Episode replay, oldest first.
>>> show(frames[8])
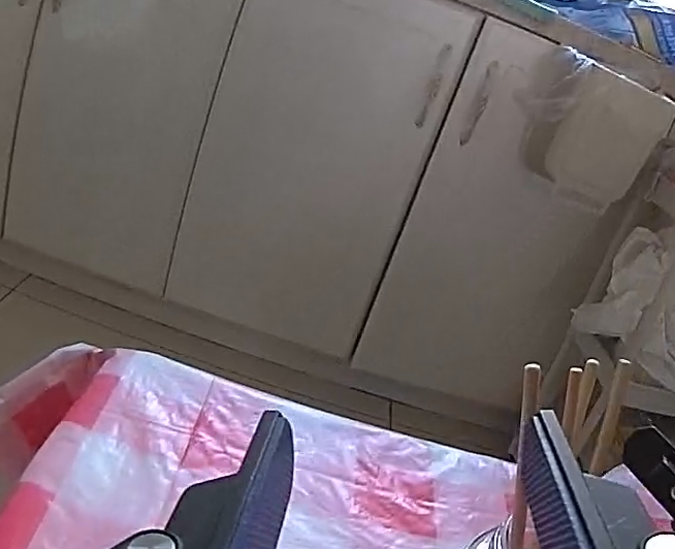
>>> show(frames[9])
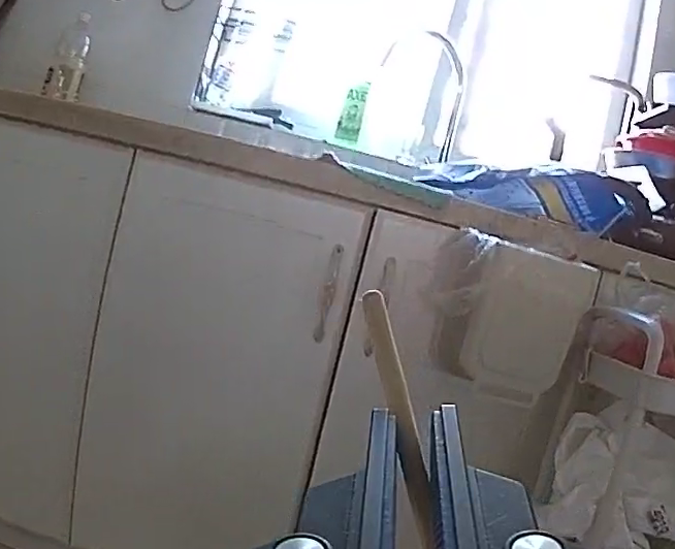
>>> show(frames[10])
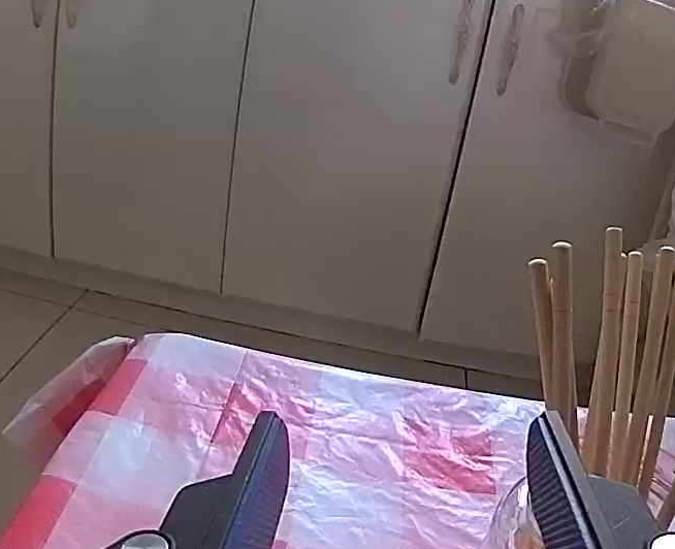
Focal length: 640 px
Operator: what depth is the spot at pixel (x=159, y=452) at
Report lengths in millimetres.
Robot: ~330 mm.
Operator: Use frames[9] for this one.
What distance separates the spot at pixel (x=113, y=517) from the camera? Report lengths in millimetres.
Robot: ~951 mm.
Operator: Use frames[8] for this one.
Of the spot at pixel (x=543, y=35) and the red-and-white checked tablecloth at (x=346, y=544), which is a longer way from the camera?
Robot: The spot at pixel (x=543, y=35).
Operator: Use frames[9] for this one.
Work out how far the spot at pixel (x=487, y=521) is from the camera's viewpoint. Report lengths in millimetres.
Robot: ~86 mm.
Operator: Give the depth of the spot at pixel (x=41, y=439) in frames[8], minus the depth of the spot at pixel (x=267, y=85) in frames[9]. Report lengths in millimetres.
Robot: -1067 mm.
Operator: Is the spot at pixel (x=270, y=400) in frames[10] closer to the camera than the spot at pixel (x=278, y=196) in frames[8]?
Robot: Yep.
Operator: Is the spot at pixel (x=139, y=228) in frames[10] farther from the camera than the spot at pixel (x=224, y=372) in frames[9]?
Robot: Yep.
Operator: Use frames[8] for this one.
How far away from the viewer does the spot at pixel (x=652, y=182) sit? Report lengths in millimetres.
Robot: ~903 mm.
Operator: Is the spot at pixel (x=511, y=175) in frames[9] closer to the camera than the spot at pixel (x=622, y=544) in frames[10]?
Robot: Nope.
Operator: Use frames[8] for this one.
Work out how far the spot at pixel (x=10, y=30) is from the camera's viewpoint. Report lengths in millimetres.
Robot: ~991 mm.
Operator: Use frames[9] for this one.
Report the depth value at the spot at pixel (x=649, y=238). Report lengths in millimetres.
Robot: ~985 mm.
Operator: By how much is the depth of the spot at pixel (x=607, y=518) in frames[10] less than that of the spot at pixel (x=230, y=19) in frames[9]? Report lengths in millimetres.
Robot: 1404 mm.
